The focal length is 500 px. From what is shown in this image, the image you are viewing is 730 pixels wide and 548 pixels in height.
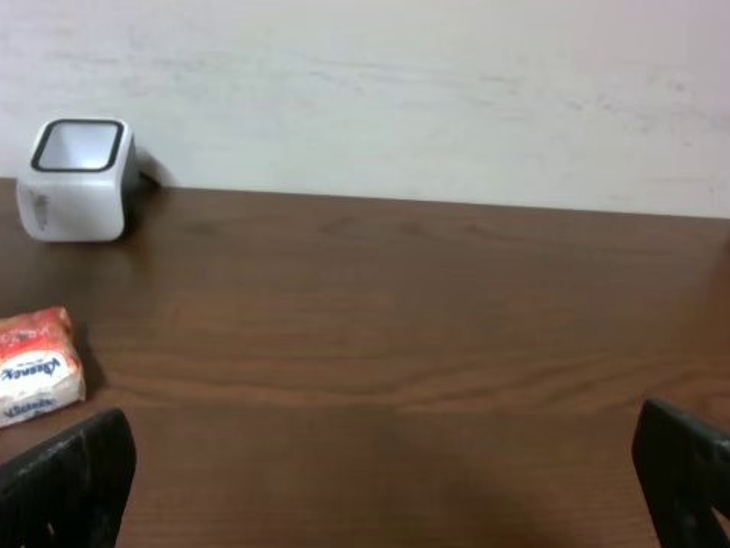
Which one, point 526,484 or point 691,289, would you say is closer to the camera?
point 526,484

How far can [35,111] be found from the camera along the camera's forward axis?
55.2 cm

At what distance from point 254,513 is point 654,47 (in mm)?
610

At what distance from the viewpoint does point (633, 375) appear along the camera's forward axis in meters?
0.366

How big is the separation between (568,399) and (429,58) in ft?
1.271

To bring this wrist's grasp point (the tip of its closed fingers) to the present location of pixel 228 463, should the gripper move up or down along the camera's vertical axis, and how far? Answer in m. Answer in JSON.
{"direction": "down", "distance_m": 0.072}

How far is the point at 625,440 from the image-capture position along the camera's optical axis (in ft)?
1.016

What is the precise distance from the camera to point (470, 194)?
62.2cm

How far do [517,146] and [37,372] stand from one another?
0.529 metres

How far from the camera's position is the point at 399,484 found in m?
0.274

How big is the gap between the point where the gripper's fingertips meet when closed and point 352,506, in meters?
0.188

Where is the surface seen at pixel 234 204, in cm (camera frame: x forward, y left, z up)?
(57.6, 15.1, 8.0)

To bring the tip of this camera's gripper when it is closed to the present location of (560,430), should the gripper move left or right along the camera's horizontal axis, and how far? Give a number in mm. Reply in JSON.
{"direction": "right", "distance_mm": 124}

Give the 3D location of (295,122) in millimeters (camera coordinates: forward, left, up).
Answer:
(570, 80, 175)

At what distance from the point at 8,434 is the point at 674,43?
70.3 centimetres

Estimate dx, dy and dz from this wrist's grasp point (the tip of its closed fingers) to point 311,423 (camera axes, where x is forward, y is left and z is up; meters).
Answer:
(0.211, 0.035, -0.058)

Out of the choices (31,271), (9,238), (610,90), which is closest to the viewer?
(31,271)

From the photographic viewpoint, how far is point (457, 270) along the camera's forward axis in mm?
480

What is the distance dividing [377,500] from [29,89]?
0.566 metres

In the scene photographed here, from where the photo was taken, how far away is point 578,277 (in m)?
0.485

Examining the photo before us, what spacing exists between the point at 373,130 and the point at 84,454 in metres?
0.538

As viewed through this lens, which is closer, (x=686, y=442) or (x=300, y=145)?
(x=686, y=442)

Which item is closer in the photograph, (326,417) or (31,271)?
(326,417)

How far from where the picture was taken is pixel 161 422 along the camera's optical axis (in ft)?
0.985

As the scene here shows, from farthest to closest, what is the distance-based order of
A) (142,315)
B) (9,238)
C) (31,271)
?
(9,238)
(31,271)
(142,315)

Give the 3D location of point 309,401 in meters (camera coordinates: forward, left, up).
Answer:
(0.322, 0.036, -0.083)

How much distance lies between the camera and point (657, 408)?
0.088 m
